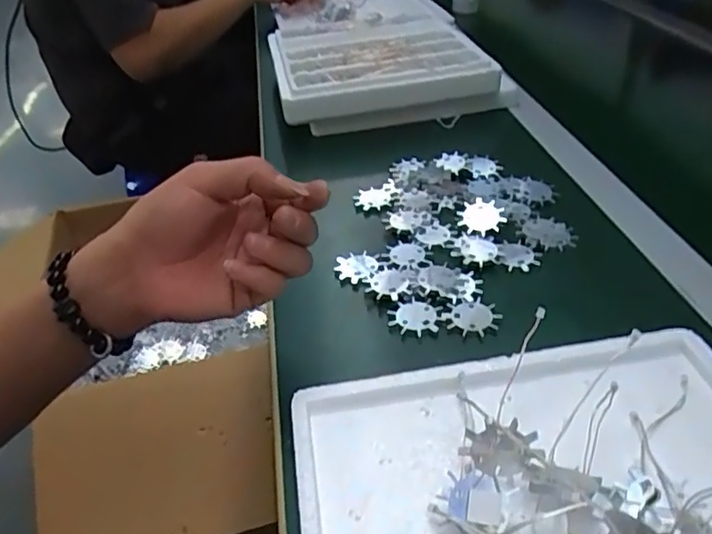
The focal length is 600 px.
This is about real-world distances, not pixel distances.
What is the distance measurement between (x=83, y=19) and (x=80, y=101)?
20.8 cm

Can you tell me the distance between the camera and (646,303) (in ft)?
1.42

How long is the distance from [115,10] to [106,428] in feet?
2.09

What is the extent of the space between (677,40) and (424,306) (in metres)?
0.79

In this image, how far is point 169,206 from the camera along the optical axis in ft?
1.10

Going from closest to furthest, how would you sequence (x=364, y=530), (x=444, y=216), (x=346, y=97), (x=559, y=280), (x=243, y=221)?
1. (x=364, y=530)
2. (x=243, y=221)
3. (x=559, y=280)
4. (x=444, y=216)
5. (x=346, y=97)

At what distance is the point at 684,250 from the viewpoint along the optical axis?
0.53m

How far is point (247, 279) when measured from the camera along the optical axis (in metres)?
0.34

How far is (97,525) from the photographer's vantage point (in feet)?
2.06

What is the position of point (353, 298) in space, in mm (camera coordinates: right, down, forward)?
(-2, 25, 471)

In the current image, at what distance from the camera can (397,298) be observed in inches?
17.61

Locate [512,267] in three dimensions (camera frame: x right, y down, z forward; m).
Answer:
(0.124, 0.000, 0.473)

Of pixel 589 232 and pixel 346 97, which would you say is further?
pixel 346 97

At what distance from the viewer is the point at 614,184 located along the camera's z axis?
1.873ft

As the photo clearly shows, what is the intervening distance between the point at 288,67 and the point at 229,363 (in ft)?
1.20

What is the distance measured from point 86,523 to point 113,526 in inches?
1.08

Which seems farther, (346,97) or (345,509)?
(346,97)

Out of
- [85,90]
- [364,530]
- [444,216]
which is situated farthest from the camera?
[85,90]

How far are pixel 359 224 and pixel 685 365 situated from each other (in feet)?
0.96

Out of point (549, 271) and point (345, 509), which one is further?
point (549, 271)

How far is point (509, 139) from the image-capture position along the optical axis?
709 millimetres

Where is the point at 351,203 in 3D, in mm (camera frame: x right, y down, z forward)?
(-5, -62, 579)

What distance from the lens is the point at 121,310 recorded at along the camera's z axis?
344 mm
